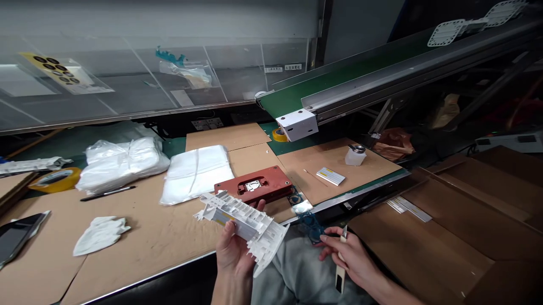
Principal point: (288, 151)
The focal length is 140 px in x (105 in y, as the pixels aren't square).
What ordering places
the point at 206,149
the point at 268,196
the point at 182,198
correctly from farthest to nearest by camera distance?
the point at 206,149
the point at 182,198
the point at 268,196

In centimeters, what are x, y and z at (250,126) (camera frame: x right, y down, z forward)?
(-23.0, -20.1, 81.7)

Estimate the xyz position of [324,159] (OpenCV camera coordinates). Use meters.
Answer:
(0.150, 0.041, 0.573)

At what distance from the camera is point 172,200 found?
41.4cm

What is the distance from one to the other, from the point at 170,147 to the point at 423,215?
54.35 inches

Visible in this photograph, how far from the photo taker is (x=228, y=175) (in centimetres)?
50.2

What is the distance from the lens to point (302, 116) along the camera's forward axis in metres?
0.39

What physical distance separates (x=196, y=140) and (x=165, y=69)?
1.260 feet

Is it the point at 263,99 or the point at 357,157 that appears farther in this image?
the point at 263,99

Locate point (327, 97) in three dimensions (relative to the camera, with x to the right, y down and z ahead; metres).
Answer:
(0.121, -0.227, 0.426)

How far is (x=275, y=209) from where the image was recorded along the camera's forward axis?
1.328ft

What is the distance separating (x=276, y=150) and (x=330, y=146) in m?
0.26

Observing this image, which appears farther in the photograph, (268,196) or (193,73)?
(193,73)

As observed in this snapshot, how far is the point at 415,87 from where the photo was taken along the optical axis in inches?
18.64

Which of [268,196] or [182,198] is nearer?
[268,196]

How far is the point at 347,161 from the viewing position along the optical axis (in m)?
0.54

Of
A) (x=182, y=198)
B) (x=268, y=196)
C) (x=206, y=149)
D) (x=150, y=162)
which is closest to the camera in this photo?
(x=268, y=196)

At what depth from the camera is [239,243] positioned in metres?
0.26

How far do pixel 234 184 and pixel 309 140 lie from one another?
17.32 inches

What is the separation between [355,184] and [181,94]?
2.763 feet

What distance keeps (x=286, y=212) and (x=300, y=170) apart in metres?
0.20

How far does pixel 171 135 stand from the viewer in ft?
3.38

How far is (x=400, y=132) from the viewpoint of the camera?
95.4 centimetres
